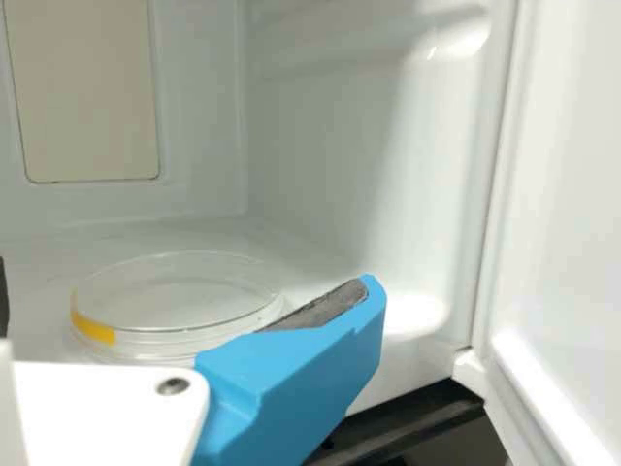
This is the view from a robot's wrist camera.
Could you work out the distance between the spot at (434, 250) and the spot at (427, 193) (cm)? Return JSON.
Answer:
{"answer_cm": 2.8}
i need the depth for the spot at (336, 147)
Measure in cm. Return JSON.
Answer:
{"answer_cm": 28.5}
Along the viewing direction, how far away is the spot at (427, 193) (cm)? Return JSON.
Answer:
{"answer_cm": 21.5}
Work out how far the spot at (434, 250) is from the camera's viewpoint. Measure in cm. Return JSON.
Answer:
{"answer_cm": 21.3}
For this image, determine the depth of the spot at (467, 240). Measure in cm. Return JSON.
Answer:
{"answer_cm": 20.1}
Which of these two is further from the camera: the spot at (276, 111), the spot at (369, 138)? Return JSON.
Answer:
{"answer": "spot at (276, 111)"}
How far from the camera would you say the spot at (391, 152) is (cm)? Return JSON.
Answer:
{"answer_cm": 23.7}
